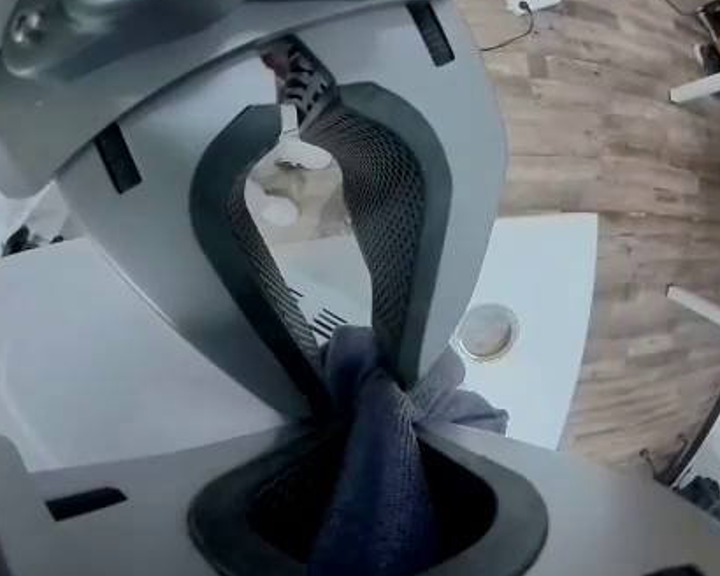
far object the spot at pixel (587, 201) vs the spot at pixel (480, 355)	the spot at pixel (587, 201)
the spot at pixel (497, 360) depth (from camera)	0.260 metres
the spot at pixel (496, 74) distance to camera	0.740 metres
3D distance between the spot at pixel (496, 74) and the spot at pixel (587, 201)	0.597 metres
the spot at pixel (555, 306) depth (from camera)	0.236 metres
distance camera to the spot at pixel (564, 109)	0.724 metres
line length the spot at pixel (497, 360) to the spot at pixel (564, 315)	0.087 metres
